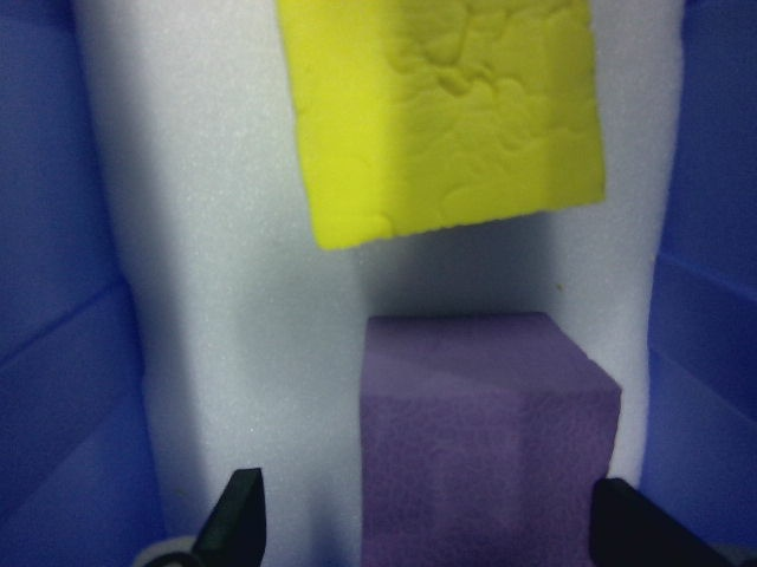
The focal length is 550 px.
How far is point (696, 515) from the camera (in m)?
0.169
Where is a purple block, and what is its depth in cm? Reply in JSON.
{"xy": [485, 442], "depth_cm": 13.3}
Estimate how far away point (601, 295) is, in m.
0.189
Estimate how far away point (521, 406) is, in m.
0.131
